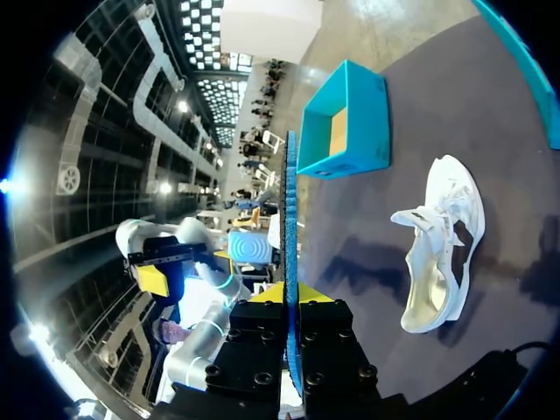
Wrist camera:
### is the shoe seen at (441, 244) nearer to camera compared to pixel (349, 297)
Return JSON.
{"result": true}

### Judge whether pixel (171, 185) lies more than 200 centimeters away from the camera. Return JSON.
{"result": true}

